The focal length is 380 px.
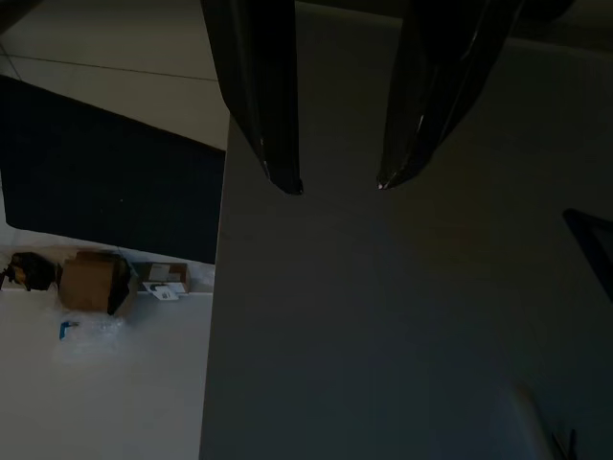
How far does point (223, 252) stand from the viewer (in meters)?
0.479

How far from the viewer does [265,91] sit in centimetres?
7.0

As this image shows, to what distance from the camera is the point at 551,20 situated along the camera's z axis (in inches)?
37.05

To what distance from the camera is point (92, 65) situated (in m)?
0.968

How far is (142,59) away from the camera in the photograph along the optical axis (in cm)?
96.1
